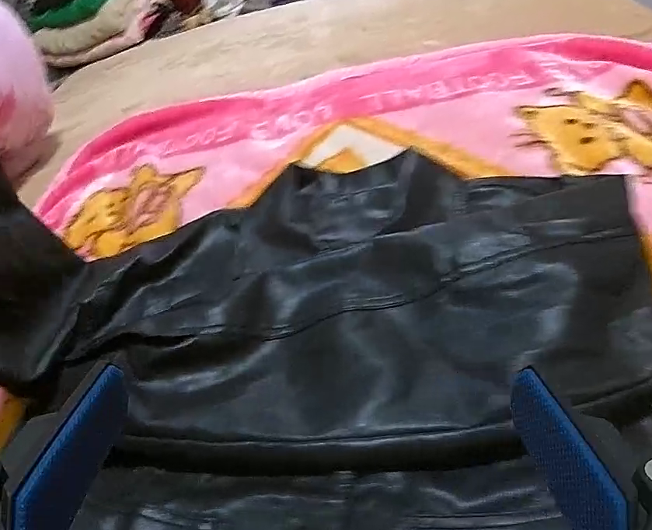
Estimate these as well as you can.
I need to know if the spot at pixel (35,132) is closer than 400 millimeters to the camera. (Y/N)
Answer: N
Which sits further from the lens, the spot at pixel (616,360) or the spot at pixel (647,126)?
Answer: the spot at pixel (647,126)
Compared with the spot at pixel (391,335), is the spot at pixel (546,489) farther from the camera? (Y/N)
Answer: N
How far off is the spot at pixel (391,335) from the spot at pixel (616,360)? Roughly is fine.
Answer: about 134 millimeters
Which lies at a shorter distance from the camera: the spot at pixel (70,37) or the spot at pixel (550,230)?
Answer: the spot at pixel (550,230)
